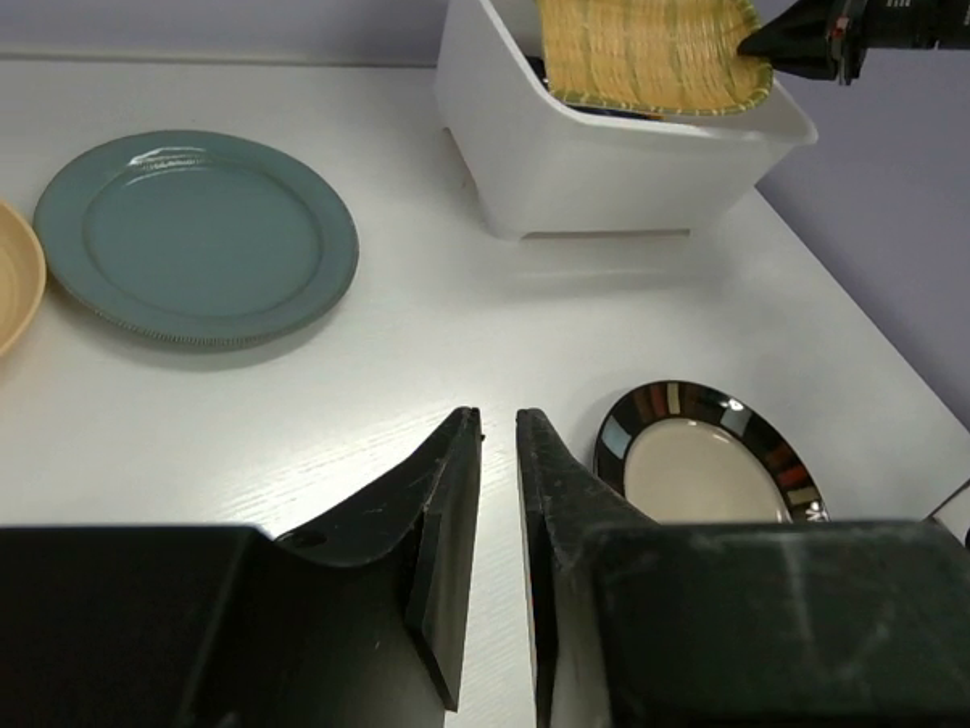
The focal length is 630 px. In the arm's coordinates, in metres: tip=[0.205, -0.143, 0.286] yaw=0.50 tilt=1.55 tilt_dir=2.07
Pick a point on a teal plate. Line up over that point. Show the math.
Teal plate: pixel (195, 237)
Going straight down, the gripper lands at: (333, 663)
Error right in the picture ≈ -0.156 m
Error up in the picture ≈ 0.280 m
Picture right, in the arm's axes = (cos(yaw), sin(yaw)) = (cos(0.50), sin(0.50)) = (0.878, 0.479)
Picture up, in the arm's axes = (-sin(yaw), cos(yaw)) = (-0.479, 0.878)
Move = error right × picture right + error up × picture up = -0.156 × (0.878, 0.479) + 0.280 × (-0.479, 0.878) = (-0.271, 0.171) m
Goal = tip + move = (0.205, -0.143) + (-0.271, 0.171) = (-0.066, 0.028) m
Length of the move = √((-0.271)² + 0.171²) = 0.320 m
Already lined up (within 0.02 m)? 0.320 ≥ 0.02, so no
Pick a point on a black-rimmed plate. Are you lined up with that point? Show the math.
Black-rimmed plate: pixel (653, 405)
Going straight down, the gripper lands at: (333, 663)
Error right in the picture ≈ 0.227 m
Error up in the picture ≈ 0.215 m
Picture right, in the arm's axes = (cos(yaw), sin(yaw)) = (cos(0.50), sin(0.50)) = (0.878, 0.479)
Picture up, in the arm's axes = (-sin(yaw), cos(yaw)) = (-0.479, 0.878)
Move = error right × picture right + error up × picture up = 0.227 × (0.878, 0.479) + 0.215 × (-0.479, 0.878) = (0.096, 0.298) m
Goal = tip + move = (0.205, -0.143) + (0.096, 0.298) = (0.301, 0.155) m
Length of the move = √(0.096² + 0.298²) = 0.313 m
Lined up (within 0.02 m)? 0.313 ≥ 0.02, so no
